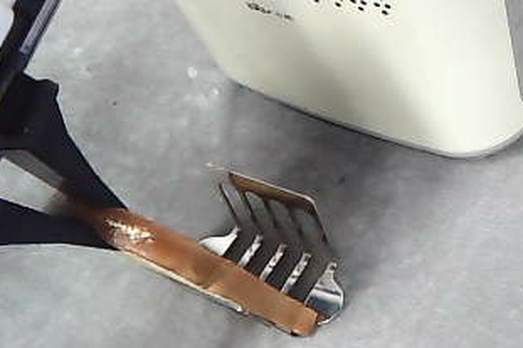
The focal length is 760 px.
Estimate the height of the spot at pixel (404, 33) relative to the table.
5.1 inches
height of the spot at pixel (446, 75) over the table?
3.8 inches
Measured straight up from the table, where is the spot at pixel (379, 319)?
0.0 inches
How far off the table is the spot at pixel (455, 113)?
2.4 inches
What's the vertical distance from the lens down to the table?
15.9 inches
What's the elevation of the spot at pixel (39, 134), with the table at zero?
7.7 inches
